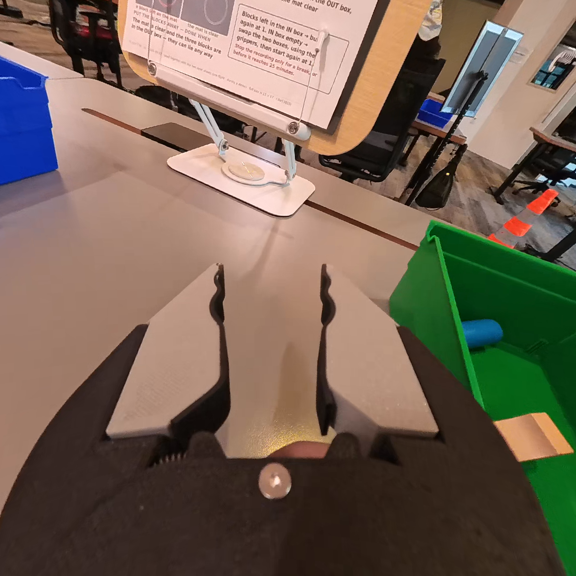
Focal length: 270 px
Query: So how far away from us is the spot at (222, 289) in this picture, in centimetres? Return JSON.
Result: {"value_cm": 11.8}
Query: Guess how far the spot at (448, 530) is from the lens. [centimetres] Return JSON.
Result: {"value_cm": 4.5}
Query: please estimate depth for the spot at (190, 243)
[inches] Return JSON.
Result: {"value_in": 12.5}
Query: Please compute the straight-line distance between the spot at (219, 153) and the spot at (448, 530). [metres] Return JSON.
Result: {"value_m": 0.550}
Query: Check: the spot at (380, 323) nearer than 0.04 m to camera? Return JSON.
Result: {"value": false}
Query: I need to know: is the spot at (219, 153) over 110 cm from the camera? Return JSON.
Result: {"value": false}
